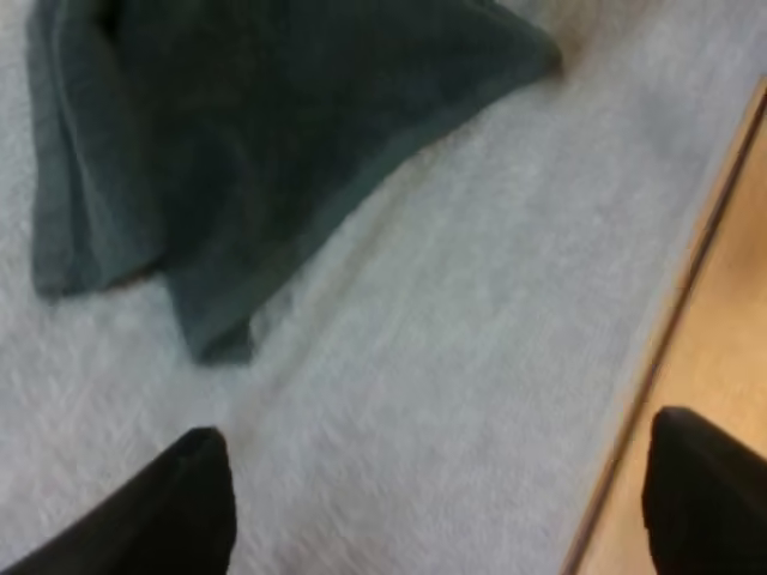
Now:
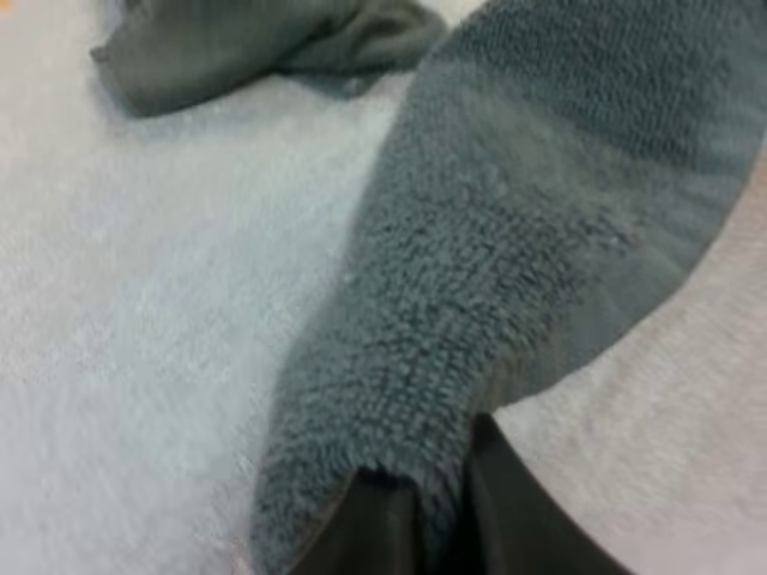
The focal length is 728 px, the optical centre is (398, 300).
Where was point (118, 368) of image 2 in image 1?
out of view
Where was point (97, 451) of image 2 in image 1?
out of view
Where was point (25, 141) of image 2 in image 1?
out of view
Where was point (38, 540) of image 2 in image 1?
out of view
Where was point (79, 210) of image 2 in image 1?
out of view
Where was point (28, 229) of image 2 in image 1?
out of view
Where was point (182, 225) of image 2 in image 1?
out of view
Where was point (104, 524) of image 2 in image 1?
out of view
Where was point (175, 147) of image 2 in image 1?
out of view
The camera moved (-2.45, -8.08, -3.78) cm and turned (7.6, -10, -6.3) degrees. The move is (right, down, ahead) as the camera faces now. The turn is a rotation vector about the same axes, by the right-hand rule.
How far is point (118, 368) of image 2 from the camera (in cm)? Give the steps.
Same point in image 1: out of view, so can't triangulate
Estimated depth ≈ 40.5 cm
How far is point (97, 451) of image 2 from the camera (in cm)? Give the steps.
Same point in image 1: out of view, so can't triangulate
Estimated depth ≈ 38.5 cm
